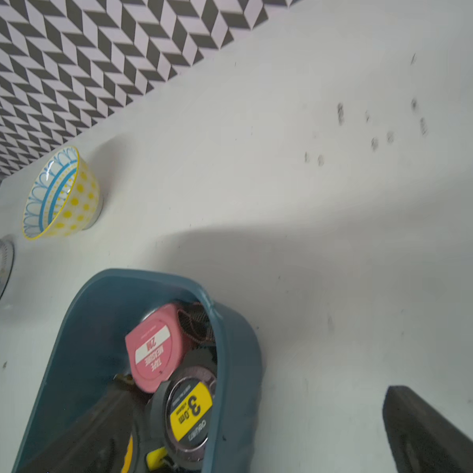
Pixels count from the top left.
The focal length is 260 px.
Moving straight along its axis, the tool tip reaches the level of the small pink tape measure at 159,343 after 0.088 metres.
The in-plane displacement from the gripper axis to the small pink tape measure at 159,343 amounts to 0.064 metres left and 0.067 metres down.
